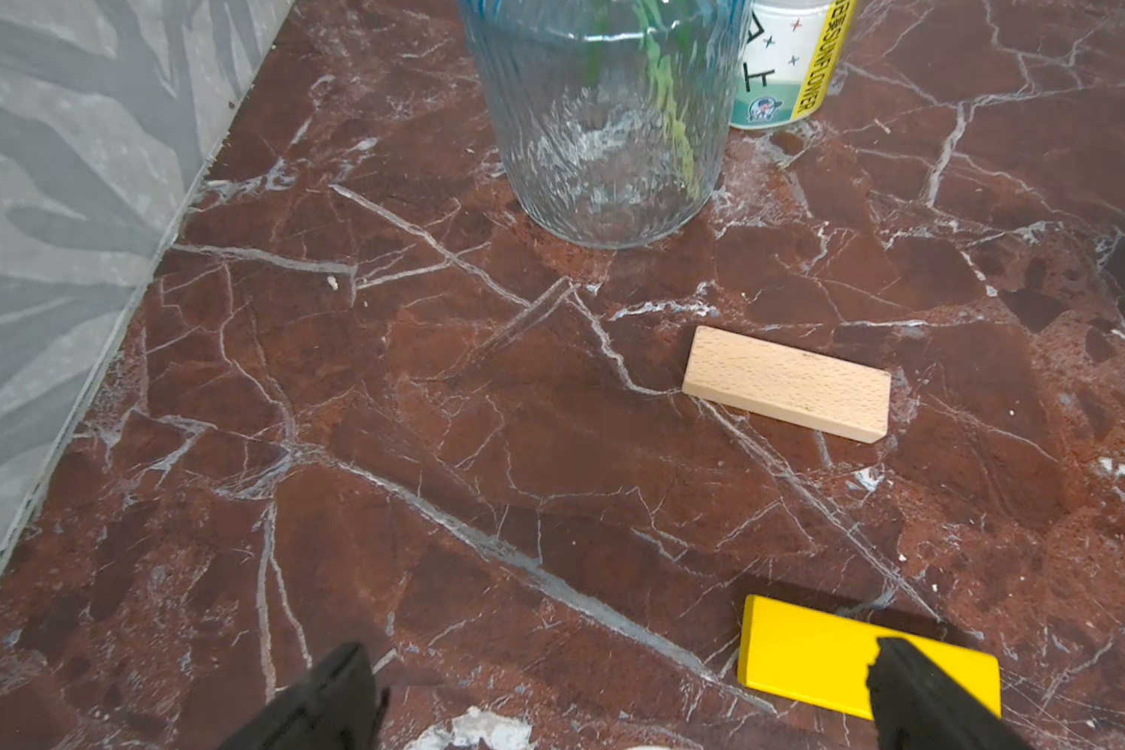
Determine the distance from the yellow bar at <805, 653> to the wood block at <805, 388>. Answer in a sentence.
Measured in 3D, the distance from the yellow bar at <805, 653> to the wood block at <805, 388> is 4.0 inches.
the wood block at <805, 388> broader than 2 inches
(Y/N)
N
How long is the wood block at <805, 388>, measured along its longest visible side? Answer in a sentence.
Based on the photo, the length of the wood block at <805, 388> is estimated at 3.5 inches.
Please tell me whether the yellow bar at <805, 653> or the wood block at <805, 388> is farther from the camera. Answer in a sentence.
Looking at the yellow bar at <805, 653> and the wood block at <805, 388>, the one further back is the wood block.
